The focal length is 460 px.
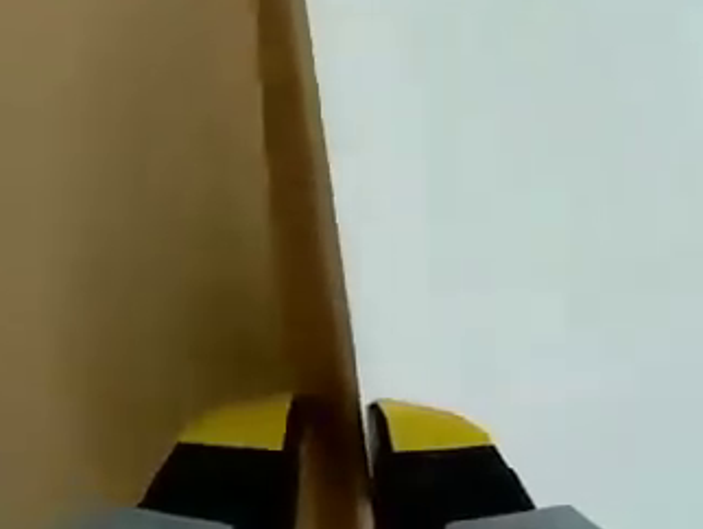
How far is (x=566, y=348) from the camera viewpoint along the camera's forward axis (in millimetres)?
207

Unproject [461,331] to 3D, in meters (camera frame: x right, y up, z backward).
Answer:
(0.049, -0.031, -0.202)

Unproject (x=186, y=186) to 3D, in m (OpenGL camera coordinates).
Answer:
(-0.053, 0.024, -0.141)

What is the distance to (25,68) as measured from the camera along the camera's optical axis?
0.128 m

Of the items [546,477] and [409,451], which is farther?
[546,477]

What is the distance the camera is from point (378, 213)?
0.201 metres

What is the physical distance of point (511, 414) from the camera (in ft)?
0.664

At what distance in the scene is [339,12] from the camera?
8.08 inches

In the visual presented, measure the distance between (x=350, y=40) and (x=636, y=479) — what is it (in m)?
0.290

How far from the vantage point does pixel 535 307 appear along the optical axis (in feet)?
0.679

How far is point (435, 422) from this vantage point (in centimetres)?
10.0

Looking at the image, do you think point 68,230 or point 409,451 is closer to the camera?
point 409,451

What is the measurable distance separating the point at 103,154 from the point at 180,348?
0.069 m

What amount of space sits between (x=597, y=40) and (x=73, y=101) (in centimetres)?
27.3

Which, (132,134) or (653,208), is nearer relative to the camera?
(132,134)

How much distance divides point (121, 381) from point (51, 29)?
13.2 centimetres

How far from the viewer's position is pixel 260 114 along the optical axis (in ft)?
0.487

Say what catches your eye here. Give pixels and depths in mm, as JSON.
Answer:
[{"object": "box", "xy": [57, 210], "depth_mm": 129}]
